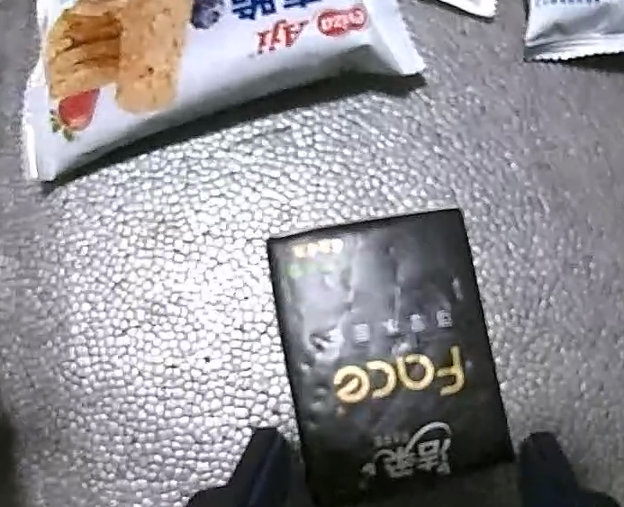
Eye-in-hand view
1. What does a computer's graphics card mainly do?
Renders images for the display
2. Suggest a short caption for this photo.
Black packet and snacks on grey surface
3. Estimate the distance between the camera and the point at 36,480. Use inches.
5.4
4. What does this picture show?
A black packet with gold lettering lies on a textured grey surface between dark gripper fingers, with wrapped snacks nearby.
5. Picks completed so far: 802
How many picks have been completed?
So far, 802 picks have been completed.
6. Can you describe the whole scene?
A shiny, pebbled grey surface holds a flat black packet with gold and silver print, seen upside down near a pair of dark gripper fingers. A white snack wrapper with pictures of biscuits and fruit lies at the upper left. Parts of other white wrappers show along the top edge at the right.
